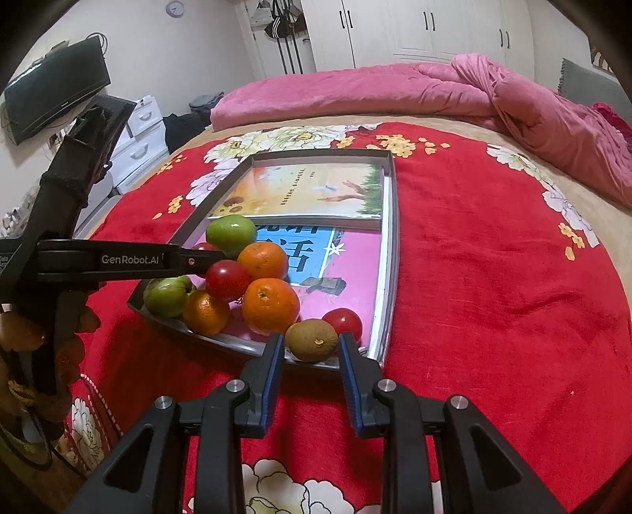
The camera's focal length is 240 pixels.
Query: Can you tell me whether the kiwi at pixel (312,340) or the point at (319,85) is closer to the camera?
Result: Looks like the kiwi at pixel (312,340).
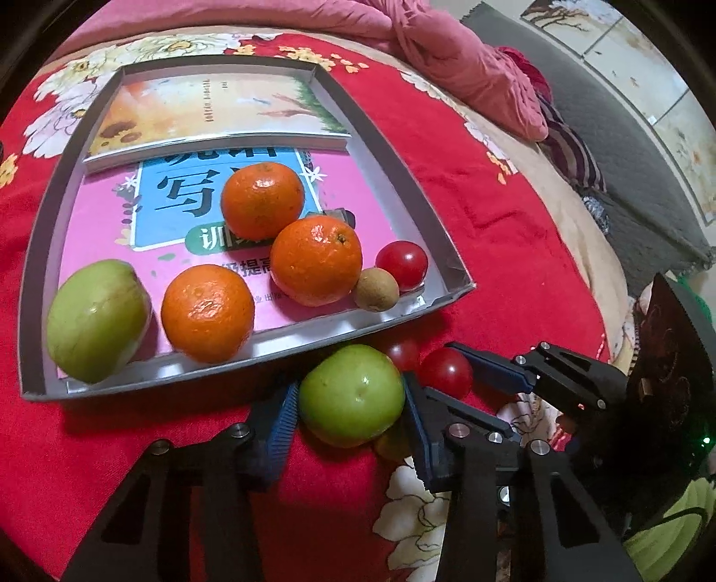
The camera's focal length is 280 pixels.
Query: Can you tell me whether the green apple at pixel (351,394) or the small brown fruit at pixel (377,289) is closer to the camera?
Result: Looks like the green apple.
